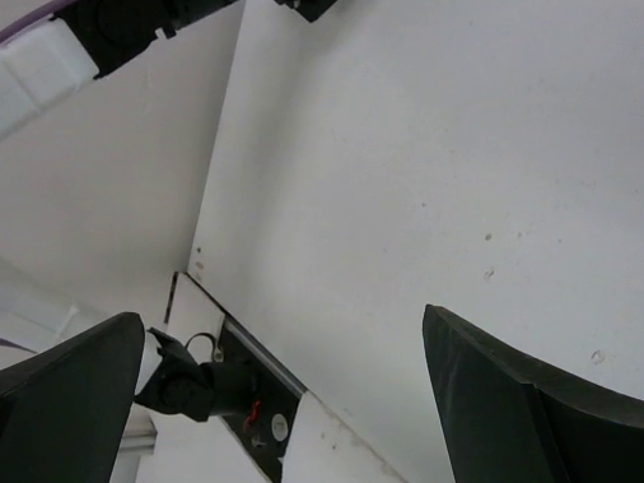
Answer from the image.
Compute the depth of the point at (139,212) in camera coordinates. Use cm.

around 78.6 centimetres

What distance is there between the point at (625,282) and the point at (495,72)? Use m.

around 0.179 metres

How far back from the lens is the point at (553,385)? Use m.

around 0.087 metres

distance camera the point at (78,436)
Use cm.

around 10.2 centimetres

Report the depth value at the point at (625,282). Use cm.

around 29.1 centimetres

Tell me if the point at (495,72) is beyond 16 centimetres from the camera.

yes

